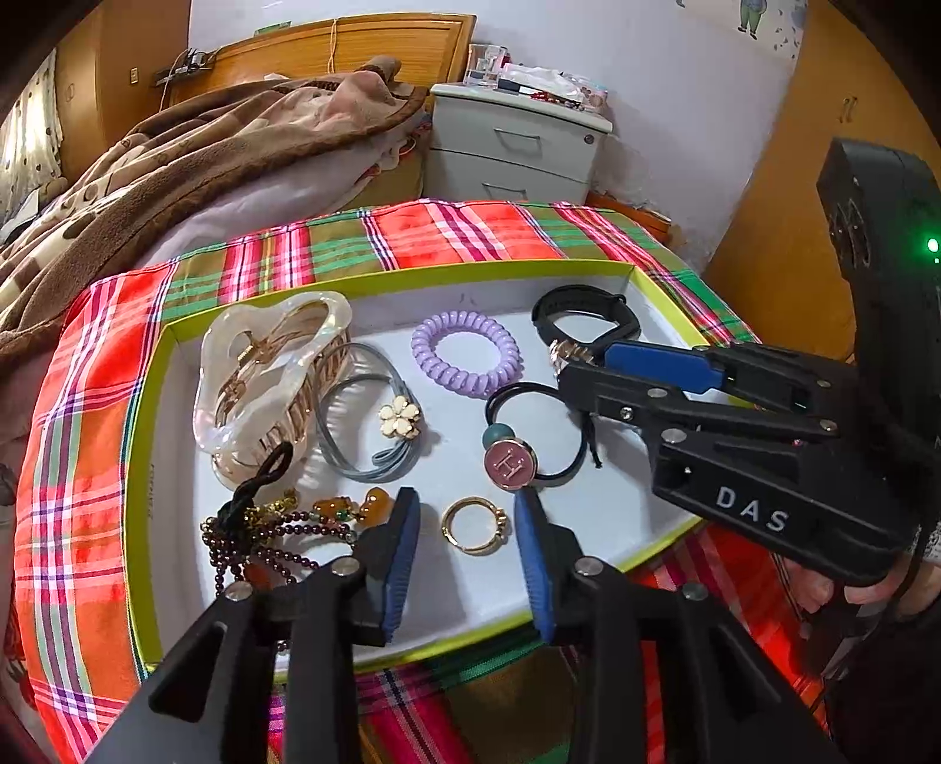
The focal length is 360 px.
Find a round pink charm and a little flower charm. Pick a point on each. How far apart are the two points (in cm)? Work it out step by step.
Round pink charm: at (507, 460), depth ~ 13.4 cm
Little flower charm: at (400, 417), depth ~ 13.4 cm
Difference across the image ~ 4.3 cm
Depth difference = 13.4 - 13.4 = 0.0 cm
Distance = sqrt(difference across the image**2 + depth difference**2) = sqrt(4.3**2 + 0.0**2) = 4.3 cm
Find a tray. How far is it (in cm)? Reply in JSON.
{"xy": [462, 600], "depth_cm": 11.2}
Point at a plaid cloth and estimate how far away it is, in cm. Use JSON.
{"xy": [494, 701], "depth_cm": 9.1}
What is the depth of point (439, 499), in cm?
13.2
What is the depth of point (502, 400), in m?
0.163
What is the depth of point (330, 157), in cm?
43.6
